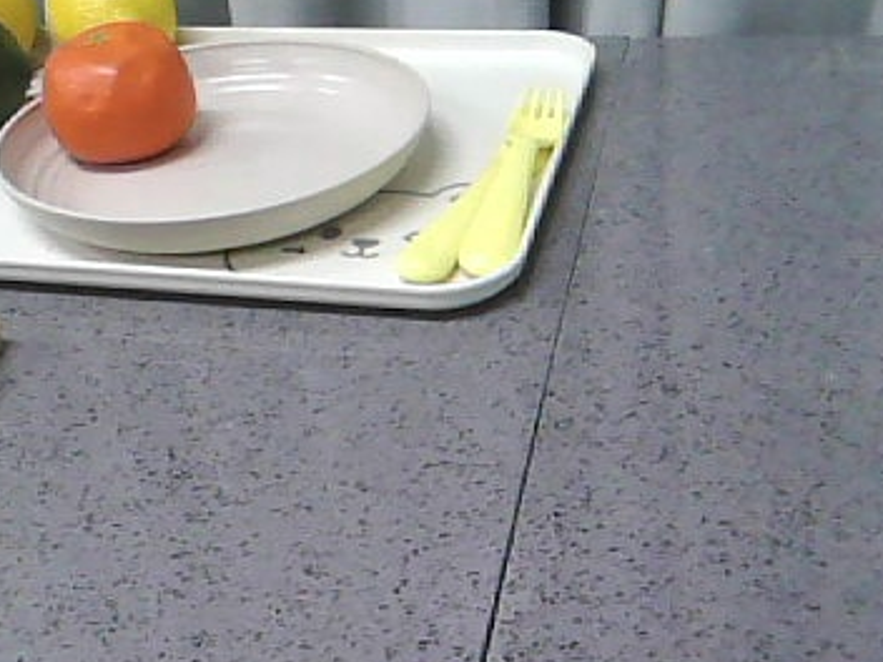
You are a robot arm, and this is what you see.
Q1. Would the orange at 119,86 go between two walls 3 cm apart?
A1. no

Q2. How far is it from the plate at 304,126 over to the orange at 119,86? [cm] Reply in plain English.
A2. Around 9.8 cm, point to point.

